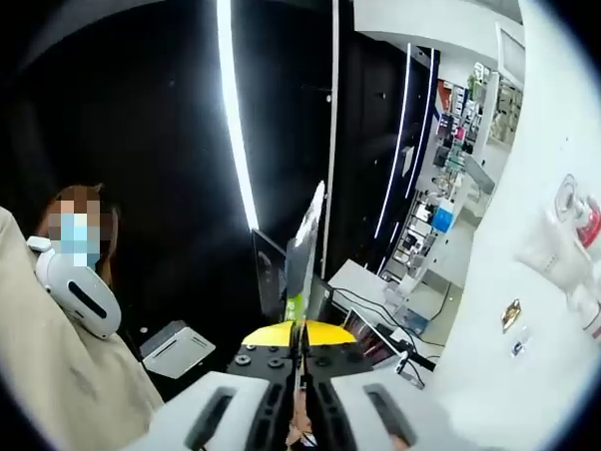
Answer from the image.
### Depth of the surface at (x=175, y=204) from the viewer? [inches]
68.3 inches

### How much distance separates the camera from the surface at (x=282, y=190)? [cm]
265.8 centimeters

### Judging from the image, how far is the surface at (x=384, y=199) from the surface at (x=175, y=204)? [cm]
471.1 centimeters

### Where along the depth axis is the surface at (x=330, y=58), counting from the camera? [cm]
215.4 centimeters

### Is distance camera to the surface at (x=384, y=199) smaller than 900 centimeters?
Yes

